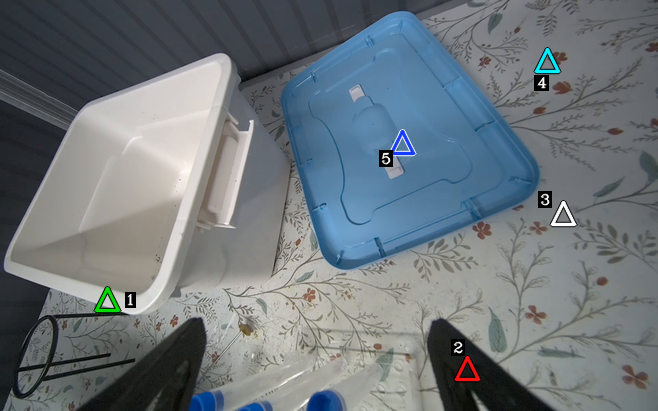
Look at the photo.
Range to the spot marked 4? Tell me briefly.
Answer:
It's roughly 270 mm from the lens.
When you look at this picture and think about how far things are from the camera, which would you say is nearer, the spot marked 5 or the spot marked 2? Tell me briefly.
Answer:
The spot marked 2 sits closer.
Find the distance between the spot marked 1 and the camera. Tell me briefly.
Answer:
184 mm or so.
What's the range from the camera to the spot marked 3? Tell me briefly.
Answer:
Maybe 220 mm.
